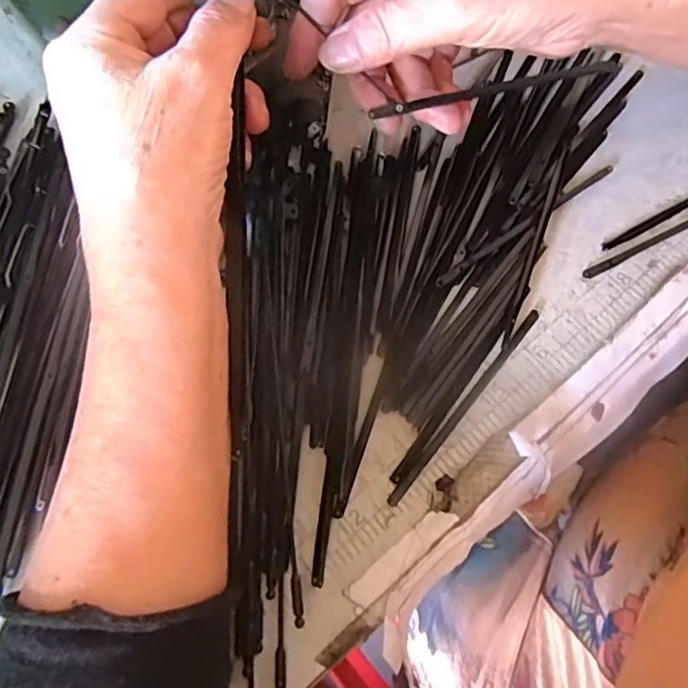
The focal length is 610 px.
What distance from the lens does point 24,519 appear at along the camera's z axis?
0.827 ft

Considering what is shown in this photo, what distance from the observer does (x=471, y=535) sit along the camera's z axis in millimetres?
236

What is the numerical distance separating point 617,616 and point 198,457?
0.224 m

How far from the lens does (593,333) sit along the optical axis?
25.6 cm

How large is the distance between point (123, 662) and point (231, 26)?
0.197m

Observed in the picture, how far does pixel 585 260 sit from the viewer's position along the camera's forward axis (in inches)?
10.37

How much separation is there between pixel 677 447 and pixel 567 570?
8.9 cm

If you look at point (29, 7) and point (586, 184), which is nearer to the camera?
point (586, 184)

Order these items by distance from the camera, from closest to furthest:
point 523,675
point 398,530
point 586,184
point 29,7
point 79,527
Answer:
1. point 79,527
2. point 398,530
3. point 586,184
4. point 29,7
5. point 523,675

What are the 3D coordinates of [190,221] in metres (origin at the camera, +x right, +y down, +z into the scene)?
(-0.047, -0.038, 0.185)

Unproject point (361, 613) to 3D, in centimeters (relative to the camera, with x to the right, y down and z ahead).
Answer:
(0.7, 9.9, 23.8)

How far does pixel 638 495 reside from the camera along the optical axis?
12.62 inches

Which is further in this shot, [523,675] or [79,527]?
[523,675]

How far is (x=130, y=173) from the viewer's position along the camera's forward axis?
0.583ft

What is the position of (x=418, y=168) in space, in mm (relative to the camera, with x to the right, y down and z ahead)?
(36, -84, 281)

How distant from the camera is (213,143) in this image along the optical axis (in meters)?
0.187

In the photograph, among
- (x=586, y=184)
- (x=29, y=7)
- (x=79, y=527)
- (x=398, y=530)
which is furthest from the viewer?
(x=29, y=7)

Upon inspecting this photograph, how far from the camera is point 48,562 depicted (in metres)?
0.173

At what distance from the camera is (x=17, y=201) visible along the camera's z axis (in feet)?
0.919

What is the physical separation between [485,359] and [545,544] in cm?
16.9

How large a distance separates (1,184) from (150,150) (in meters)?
0.140

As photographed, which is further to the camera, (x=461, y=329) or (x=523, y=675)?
(x=523, y=675)

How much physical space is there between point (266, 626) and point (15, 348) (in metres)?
0.154
